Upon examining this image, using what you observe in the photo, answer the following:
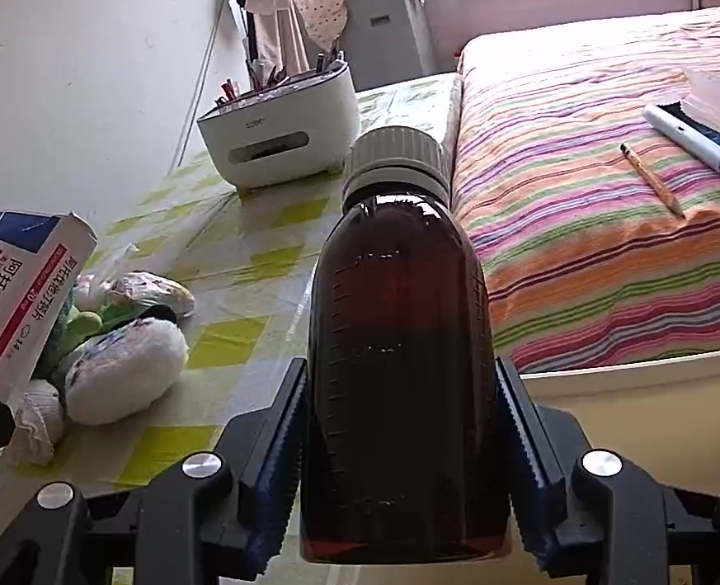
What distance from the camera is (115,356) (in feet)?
0.948

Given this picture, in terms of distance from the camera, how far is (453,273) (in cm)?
10.5

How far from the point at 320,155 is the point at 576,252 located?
1.200 feet

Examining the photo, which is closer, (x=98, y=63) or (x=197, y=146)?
(x=98, y=63)

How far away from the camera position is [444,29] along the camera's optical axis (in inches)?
96.52

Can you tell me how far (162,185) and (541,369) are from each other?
782mm

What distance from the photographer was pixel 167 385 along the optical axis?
1.023 feet

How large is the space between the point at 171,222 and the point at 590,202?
533mm

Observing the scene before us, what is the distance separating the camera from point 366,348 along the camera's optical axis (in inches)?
3.90

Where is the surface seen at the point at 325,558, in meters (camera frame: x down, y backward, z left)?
(0.052, -0.089, 0.008)

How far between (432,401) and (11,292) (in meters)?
0.164

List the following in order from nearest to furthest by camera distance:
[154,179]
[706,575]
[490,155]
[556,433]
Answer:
[706,575] < [556,433] < [490,155] < [154,179]

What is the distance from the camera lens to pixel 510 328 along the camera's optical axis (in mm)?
332

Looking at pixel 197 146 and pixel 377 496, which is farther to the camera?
pixel 197 146

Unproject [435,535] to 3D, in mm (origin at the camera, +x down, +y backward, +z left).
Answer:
(44, -83, -13)

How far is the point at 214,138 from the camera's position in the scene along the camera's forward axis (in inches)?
24.10

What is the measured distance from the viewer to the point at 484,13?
2.361 meters

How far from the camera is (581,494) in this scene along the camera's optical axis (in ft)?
0.240

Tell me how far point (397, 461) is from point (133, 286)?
0.355 meters

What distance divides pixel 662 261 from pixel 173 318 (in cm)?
36.4

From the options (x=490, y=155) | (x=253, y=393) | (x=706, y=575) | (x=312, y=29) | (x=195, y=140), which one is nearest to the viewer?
(x=706, y=575)

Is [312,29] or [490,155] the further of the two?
[312,29]

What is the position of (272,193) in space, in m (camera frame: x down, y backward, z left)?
(-0.124, -0.631, 0.112)
